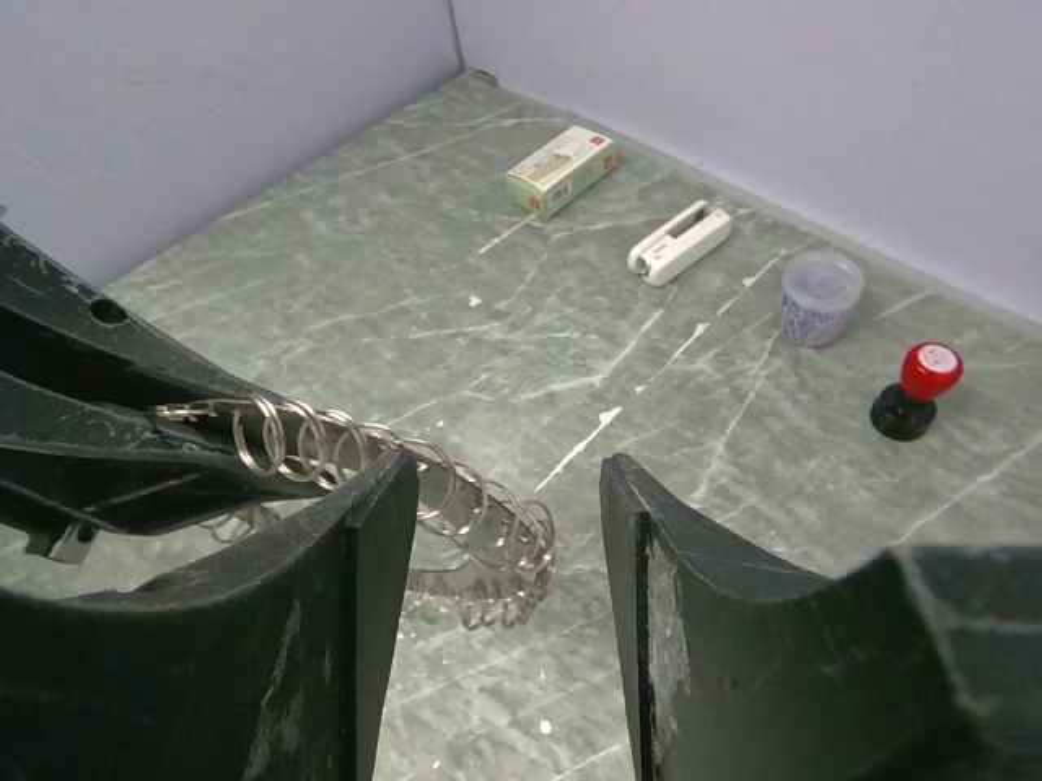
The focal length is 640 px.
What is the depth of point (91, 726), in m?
0.043
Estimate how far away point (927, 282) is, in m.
0.562
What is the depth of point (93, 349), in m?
0.180
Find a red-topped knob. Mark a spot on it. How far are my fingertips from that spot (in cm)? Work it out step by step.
Where the fingertips would meet: pixel (519, 458), depth ≈ 14.9 cm
Red-topped knob: pixel (932, 370), depth ≈ 42.1 cm
Forward = object depth − fingertip depth = 42.1 − 14.9 = 27.2 cm
Right of the fingertips ≈ 26.8 cm
Down from the fingertips ≈ -2.7 cm
Total distance = √(forward² + right² + down²) = √(27.2² + 26.8² + (-2.7)²) = 38.3 cm
